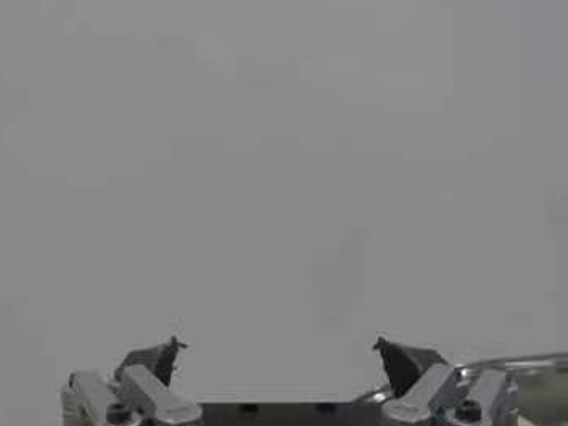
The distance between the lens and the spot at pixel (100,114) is 69.7 cm.
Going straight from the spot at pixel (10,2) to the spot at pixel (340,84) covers 45.5 cm.
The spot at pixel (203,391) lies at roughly 68.7 cm from the camera.
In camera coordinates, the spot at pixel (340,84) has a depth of 74.2 cm.
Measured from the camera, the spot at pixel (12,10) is 68.9 cm away.
